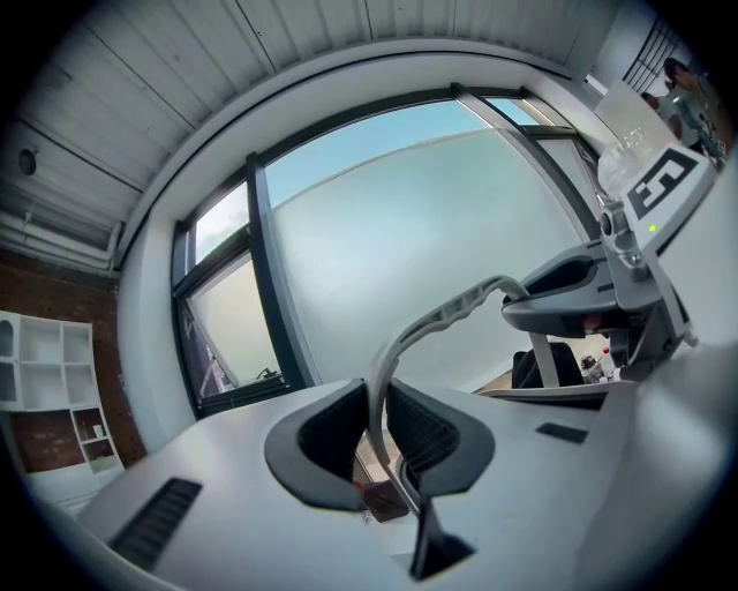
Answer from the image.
Judging by eye, point 302,344 is 69.3 centimeters from the camera.
The depth at point 497,161 is 71.0 centimeters.
Comparing point 323,170 and point 283,289, the more distant object is point 323,170.
The picture puts point 251,182 at a depth of 79.9 centimeters.
The range from the camera to point 298,269 is 78.0 centimeters.
The z-distance from the camera to point 347,174 is 81.5 centimeters.
